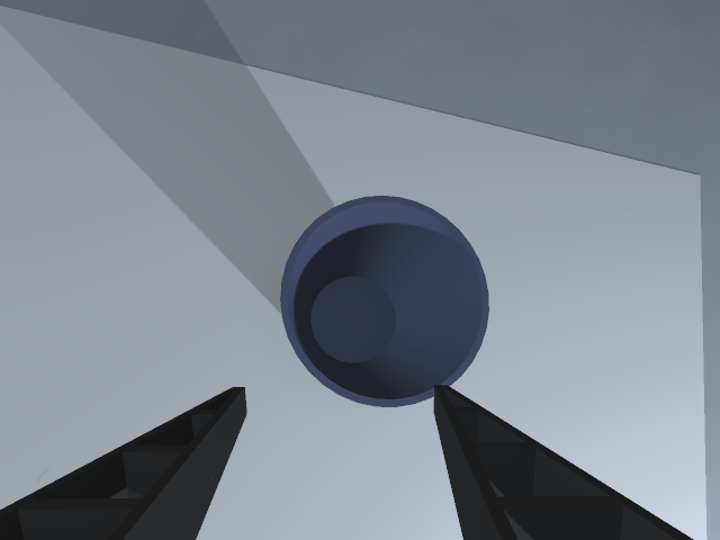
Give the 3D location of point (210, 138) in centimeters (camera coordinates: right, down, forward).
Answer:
(-10.0, -8.8, 29.0)

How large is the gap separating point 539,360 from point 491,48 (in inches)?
9.54

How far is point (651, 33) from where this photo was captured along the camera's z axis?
1.214ft

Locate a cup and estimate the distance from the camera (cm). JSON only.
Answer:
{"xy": [384, 300], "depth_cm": 28.1}

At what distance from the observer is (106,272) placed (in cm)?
26.3

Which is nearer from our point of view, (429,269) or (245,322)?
(429,269)

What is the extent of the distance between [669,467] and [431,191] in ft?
0.816

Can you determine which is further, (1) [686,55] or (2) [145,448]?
(1) [686,55]

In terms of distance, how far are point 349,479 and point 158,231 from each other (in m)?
0.194

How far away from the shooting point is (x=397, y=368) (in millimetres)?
224

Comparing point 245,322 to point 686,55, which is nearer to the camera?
point 245,322

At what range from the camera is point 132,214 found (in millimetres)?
272

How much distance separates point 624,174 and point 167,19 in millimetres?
359

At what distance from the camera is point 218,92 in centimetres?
29.7

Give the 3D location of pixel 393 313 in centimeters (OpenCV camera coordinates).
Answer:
(2.2, 2.8, 28.1)

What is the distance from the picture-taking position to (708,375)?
12.29 inches

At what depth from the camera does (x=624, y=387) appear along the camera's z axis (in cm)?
29.9

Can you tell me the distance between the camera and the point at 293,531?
0.819 ft
